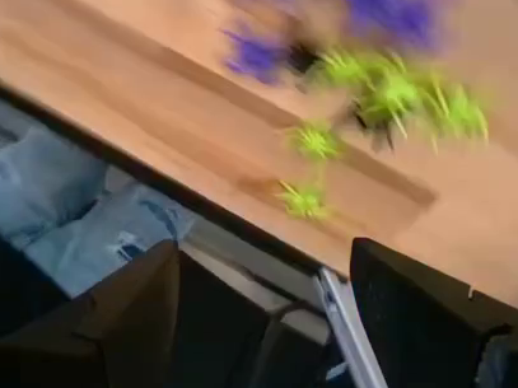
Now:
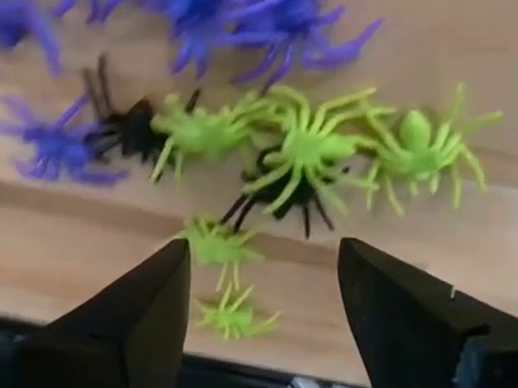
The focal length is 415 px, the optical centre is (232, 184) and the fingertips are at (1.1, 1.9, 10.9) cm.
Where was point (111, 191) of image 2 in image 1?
[266, 89]
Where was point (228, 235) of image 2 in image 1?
[326, 137]
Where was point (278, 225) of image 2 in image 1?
[360, 139]
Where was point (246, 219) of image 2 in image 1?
[341, 128]
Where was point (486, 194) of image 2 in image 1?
[487, 147]
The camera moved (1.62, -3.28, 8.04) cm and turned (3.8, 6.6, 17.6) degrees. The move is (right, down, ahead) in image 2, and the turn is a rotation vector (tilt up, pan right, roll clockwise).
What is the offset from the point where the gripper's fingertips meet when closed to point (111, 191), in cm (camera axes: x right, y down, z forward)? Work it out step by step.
Same point in image 1: (266, 89)
Lens distortion: small
With the camera's turn undone = (266, 89) rotated by (-3.8, -6.6, -17.6) degrees = (193, 119)
Parallax in x = 193 - 111 = 82 px
Pixels from centre = 193 - 232 = -39 px
Depth = (focal length · move right - pixels from centre · move ahead) / parallax = (415 · 1.62 - (-39) · 8.04) / 82 = (672.3 - (-313.56)) / 82 = 985.86 / 82 = 12.0 cm
Right of the camera = (x - centre x) · depth / focal length = (111 - 232) · 12.0 / 415 = -3.5 cm
Down from the camera = (y - centre y) · depth / focal length = (191 - 184) · 12.0 / 415 = 0.2 cm
Offset = (right, down, depth) - fingertips = (-3.5, 0.2, 12.0) - (1.1, 1.9, 10.9) = (-4.6, -1.7, 1.1) cm
If I closed now, would that point be between the fingertips? no
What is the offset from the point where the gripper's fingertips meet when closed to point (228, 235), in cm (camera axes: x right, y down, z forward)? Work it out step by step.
Same point in image 1: (326, 137)
Lens distortion: small
With the camera's turn undone = (326, 137) rotated by (-3.8, -6.6, -17.6) degrees = (263, 147)
Parallax in y = 147 - 235 = -88 px
Pixels from centre = 147 - 184 = -37 px
Depth = (focal length · move down - pixels from centre · move ahead) / parallax = (415 · (-3.28) - (-37) · 8.04) / (-88) = (-1361.2 - (-297.48)) / (-88) = -1063.72 / (-88) = 12.1 cm
Right of the camera = (x - centre x) · depth / focal length = (228 - 232) · 12.1 / 415 = -0.1 cm
Down from the camera = (y - centre y) · depth / focal length = (235 - 184) · 12.1 / 415 = 1.5 cm
Offset = (right, down, depth) - fingertips = (-0.1, 1.5, 12.1) - (1.1, 1.9, 10.9) = (-1.2, -0.4, 1.2) cm
If I closed now, would that point be between the fingertips? maybe
